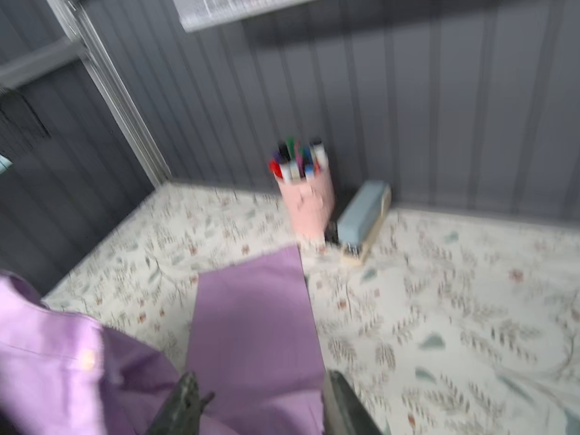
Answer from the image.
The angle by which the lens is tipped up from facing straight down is 51°.
